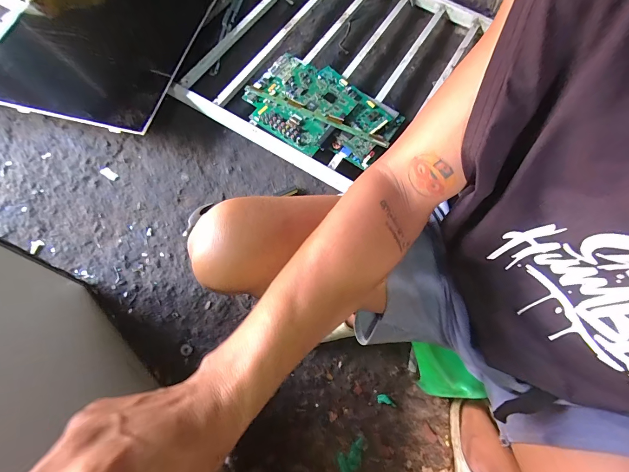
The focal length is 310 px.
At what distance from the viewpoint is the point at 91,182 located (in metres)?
0.820

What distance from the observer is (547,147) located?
21.3 cm

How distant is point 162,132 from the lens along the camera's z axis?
85.4 cm

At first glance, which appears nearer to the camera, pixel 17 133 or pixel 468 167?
pixel 468 167

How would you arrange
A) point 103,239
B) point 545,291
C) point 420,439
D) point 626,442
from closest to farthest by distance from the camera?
point 545,291, point 626,442, point 420,439, point 103,239

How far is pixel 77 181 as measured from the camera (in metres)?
0.816

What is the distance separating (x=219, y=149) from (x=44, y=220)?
466 millimetres

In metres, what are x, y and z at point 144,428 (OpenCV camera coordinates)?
(-0.097, 0.109, 0.177)

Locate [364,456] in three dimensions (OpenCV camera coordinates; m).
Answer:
(0.100, 0.442, 0.626)

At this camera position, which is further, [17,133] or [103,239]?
[17,133]

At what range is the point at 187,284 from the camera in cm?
73.2

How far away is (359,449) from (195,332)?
1.399 ft

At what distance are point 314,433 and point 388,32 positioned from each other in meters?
1.111

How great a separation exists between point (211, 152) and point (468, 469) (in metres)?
0.910

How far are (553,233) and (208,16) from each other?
1004 millimetres

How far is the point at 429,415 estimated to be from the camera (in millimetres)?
659

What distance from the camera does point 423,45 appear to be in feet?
3.116

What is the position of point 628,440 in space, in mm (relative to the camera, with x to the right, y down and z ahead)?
(346, 225, 343)

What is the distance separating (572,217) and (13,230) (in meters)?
1.067

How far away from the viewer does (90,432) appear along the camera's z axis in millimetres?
167

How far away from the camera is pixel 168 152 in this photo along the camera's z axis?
84.5 cm

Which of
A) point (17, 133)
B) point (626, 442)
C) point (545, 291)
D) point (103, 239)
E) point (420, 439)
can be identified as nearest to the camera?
point (545, 291)

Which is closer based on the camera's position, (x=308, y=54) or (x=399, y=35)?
(x=308, y=54)
